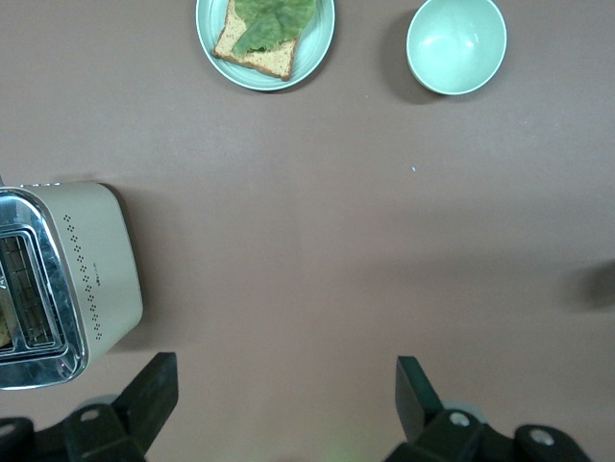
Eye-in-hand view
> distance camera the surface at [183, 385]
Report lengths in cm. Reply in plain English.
The z-distance from the camera to the surface at [183, 385] is 64.9 cm.
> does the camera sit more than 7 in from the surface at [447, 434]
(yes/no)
no
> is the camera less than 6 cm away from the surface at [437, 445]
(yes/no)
no
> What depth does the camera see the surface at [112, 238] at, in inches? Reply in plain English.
The z-distance from the camera to the surface at [112, 238] is 21.5 in.
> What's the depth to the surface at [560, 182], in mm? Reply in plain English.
The distance between the lens and the surface at [560, 182] is 576 mm.
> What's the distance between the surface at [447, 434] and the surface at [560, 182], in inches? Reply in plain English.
The distance from the surface at [447, 434] to the surface at [560, 182] is 24.0 in.
